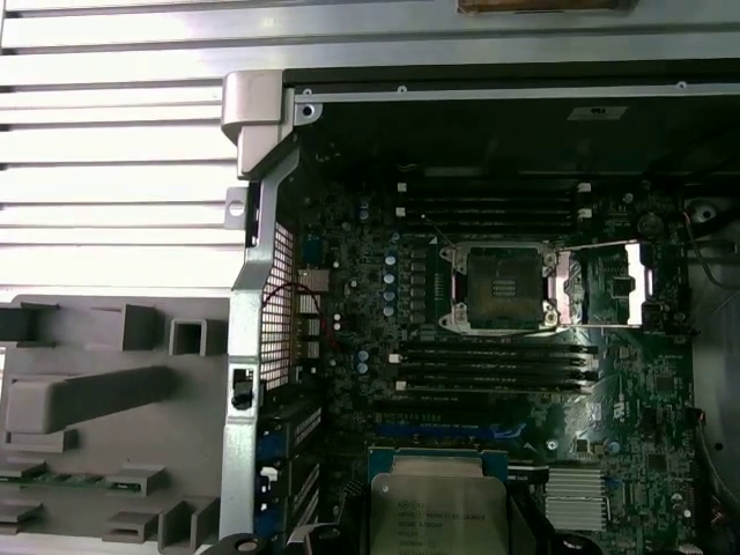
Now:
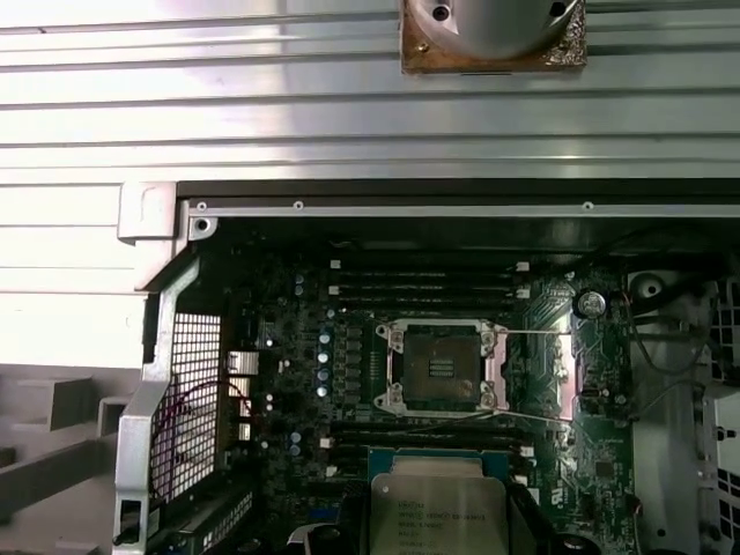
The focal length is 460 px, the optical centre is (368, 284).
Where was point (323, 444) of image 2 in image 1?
[392, 359]
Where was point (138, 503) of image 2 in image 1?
[250, 372]
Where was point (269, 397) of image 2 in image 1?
[337, 316]
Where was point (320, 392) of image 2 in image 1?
[386, 312]
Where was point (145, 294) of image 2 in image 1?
[245, 182]
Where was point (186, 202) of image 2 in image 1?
[291, 90]
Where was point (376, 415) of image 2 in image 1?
[440, 335]
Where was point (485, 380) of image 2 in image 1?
[547, 299]
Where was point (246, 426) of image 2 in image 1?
[315, 344]
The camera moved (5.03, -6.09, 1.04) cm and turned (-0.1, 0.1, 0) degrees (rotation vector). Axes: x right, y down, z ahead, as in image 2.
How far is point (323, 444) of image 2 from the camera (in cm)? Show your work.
In image 1: (392, 359)
Lens distortion: small
Without the rotation = (392, 359) rotated by (0.1, -0.1, 0) degrees = (391, 358)
Shift in y = 358 - 444 = -86 px
Pixels from centre = 358 - 284 = 74 px
Depth = (focal length × move down - pixels from centre × move ahead) / shift = (460 × (-6.09) - 74 × 1.04) / (-86) = (-2801.4 - 76.96) / (-86) = -2878.36 / (-86) = 33.5 cm
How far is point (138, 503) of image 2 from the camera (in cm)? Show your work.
In image 1: (250, 372)
Lens distortion: small
Without the rotation = (250, 372) rotated by (0.1, -0.1, 0) degrees = (249, 371)
Shift in y = 371 - 503 = -132 px
Pixels from centre = 371 - 284 = 87 px
Depth = (focal length × move down - pixels from centre × move ahead) / shift = (460 × (-6.09) - 87 × 1.04) / (-132) = (-2801.4 - 90.48) / (-132) = -2891.88 / (-132) = 21.9 cm
